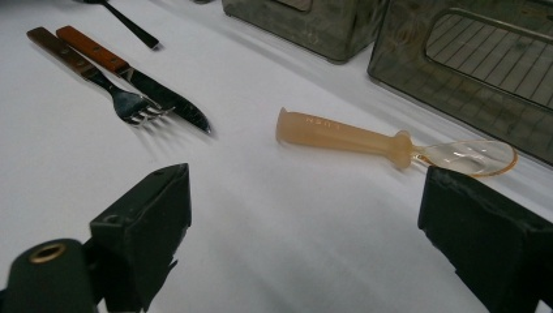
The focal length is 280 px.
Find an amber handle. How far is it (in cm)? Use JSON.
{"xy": [305, 129], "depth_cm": 16.8}
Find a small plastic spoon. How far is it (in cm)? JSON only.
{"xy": [479, 158], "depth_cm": 16.5}
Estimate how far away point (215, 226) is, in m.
0.142
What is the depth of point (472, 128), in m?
0.181
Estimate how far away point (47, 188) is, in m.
0.158
